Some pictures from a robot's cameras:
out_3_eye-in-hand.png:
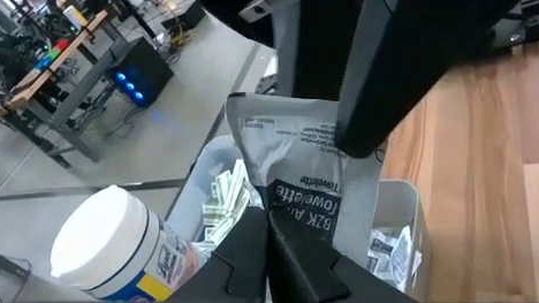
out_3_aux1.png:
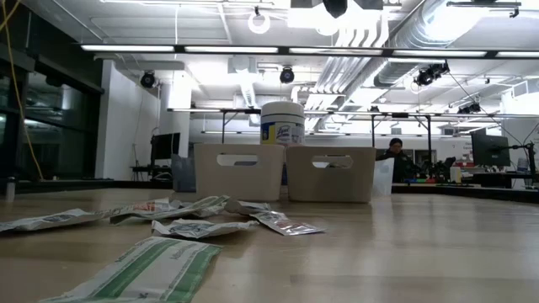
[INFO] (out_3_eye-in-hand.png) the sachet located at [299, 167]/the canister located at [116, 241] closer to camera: the sachet
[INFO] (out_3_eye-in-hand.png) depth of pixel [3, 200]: 388 centimetres
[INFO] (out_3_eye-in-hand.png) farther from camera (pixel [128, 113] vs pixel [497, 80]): pixel [128, 113]
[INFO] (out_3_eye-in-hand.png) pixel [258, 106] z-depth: 10 centimetres
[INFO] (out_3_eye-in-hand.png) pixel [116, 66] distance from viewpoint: 327 centimetres
